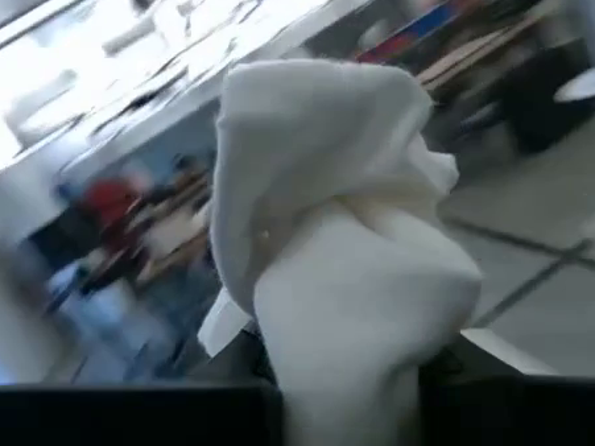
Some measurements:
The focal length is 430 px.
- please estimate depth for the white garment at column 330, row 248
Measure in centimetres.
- Maybe 7.3 cm.
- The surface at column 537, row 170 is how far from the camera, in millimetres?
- Roughly 3071 mm from the viewpoint.
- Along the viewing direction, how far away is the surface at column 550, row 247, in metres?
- Depth: 2.293 m.
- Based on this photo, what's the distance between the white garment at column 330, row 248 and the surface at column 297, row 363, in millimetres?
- It comes to 20 mm.
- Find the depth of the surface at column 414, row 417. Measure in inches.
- Maybe 2.5 in.
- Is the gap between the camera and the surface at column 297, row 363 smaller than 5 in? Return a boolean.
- true
